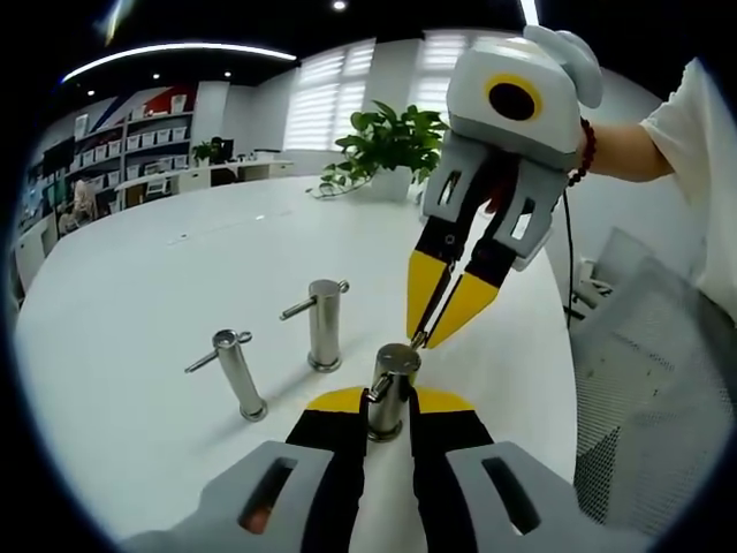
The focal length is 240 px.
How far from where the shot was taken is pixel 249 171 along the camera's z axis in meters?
2.990

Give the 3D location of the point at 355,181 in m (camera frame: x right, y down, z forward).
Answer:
(-0.101, -0.337, 0.771)

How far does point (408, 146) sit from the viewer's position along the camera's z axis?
701 millimetres

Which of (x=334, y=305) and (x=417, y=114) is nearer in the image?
(x=334, y=305)

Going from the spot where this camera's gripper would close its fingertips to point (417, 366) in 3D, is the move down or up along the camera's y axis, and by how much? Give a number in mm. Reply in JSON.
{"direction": "up", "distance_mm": 23}

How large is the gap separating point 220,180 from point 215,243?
3.890 metres

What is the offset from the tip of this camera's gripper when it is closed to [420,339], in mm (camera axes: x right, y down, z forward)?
(15, -28, 9)

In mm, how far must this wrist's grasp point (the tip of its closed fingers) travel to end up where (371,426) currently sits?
26

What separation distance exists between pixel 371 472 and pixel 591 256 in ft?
7.853

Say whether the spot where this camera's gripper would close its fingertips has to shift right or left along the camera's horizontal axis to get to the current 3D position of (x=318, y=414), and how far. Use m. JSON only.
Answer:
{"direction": "left", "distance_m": 0.029}

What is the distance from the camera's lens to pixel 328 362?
161 mm

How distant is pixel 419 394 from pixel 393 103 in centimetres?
305.7

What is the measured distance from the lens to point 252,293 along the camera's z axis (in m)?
0.227

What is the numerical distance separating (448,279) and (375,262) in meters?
0.218

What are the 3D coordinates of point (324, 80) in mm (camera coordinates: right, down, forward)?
(-940, -3101, 2721)

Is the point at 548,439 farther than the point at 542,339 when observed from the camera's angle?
No

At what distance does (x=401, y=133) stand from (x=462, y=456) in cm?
85.2

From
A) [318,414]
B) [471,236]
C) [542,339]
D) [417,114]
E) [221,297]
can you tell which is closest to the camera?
[318,414]

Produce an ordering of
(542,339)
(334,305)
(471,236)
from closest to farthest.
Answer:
(334,305), (542,339), (471,236)

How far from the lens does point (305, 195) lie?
0.714 m

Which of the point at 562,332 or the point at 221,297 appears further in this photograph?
the point at 562,332

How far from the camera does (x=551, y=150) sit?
9.1cm

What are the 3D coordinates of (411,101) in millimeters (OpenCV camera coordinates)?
(297, -2007, 2183)

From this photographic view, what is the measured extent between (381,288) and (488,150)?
0.193 meters

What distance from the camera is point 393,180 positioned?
2.493ft

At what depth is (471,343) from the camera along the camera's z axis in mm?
215

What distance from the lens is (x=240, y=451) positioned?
0.308ft
